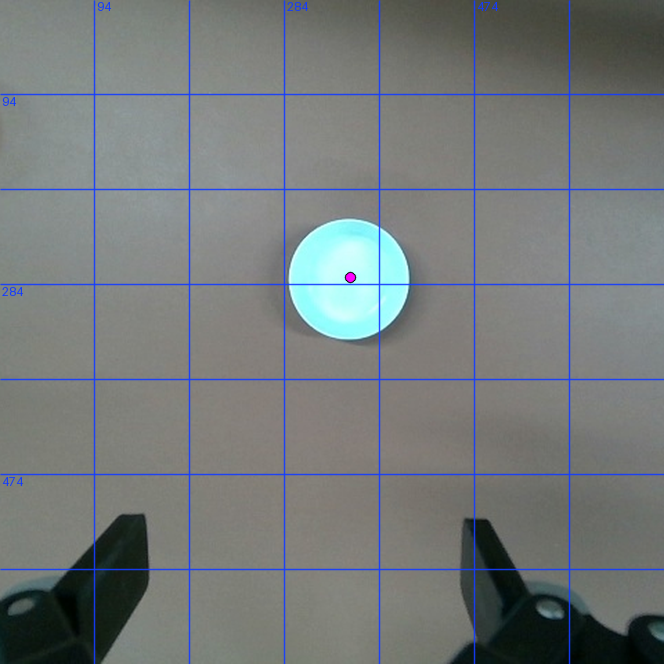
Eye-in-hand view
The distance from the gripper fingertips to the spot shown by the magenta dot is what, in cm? I estimate 42.7cm.
